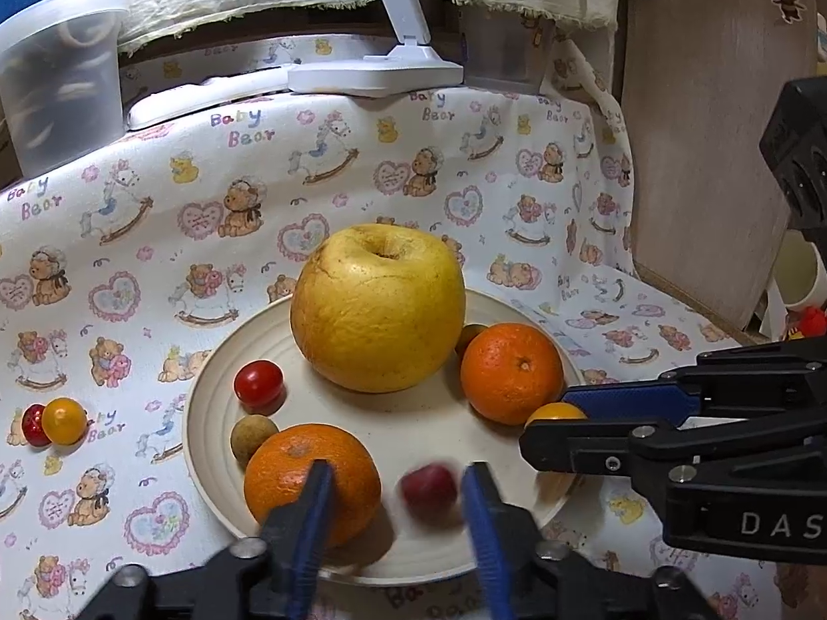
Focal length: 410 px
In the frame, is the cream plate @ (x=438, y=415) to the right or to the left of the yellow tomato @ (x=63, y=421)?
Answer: right
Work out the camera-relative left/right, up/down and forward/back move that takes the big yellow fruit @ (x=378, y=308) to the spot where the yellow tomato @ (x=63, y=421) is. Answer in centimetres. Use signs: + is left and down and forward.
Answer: [18.6, 5.7, 0.7]
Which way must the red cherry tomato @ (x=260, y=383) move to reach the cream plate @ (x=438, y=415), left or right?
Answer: right
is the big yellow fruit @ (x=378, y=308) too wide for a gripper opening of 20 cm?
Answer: No
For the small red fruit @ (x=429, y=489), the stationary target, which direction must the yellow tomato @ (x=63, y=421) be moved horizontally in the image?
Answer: right
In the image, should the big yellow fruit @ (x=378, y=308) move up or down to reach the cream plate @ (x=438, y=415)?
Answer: down
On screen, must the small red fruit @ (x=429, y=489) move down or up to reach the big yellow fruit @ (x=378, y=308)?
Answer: up
